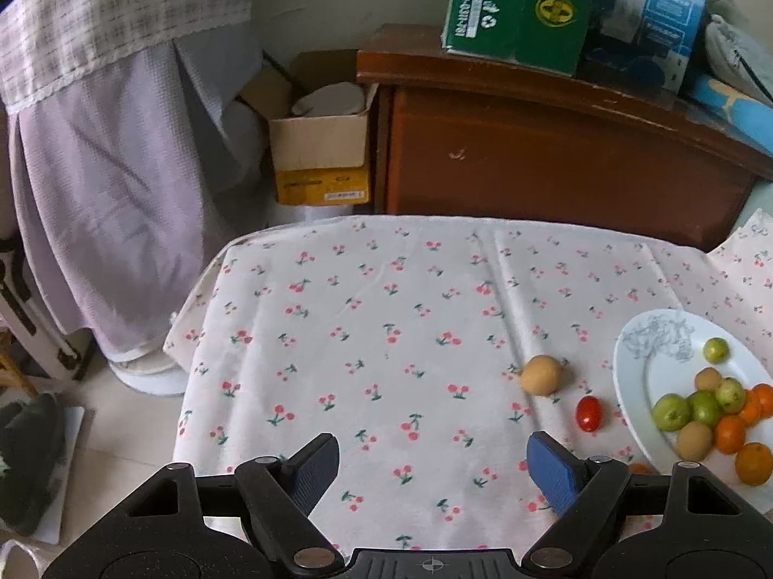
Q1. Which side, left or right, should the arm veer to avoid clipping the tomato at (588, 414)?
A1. Left.

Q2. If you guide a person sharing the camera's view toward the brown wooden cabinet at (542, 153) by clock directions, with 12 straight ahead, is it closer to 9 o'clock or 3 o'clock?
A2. 3 o'clock.

